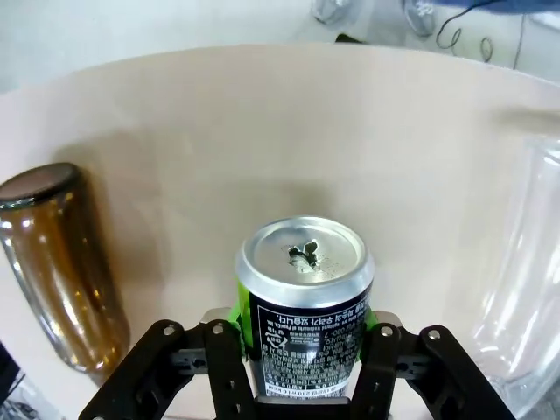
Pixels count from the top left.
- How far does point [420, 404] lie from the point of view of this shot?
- 10.2 in
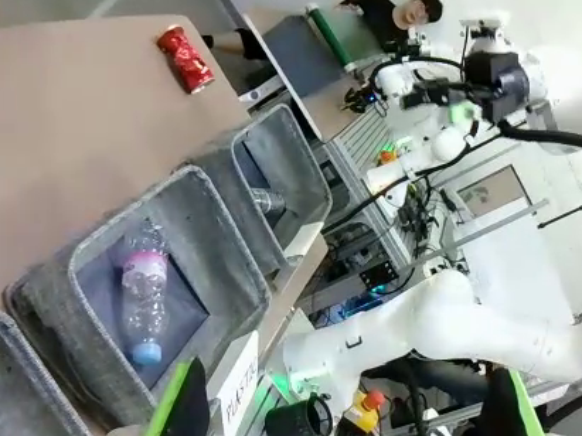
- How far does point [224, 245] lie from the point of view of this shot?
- 26.9 in
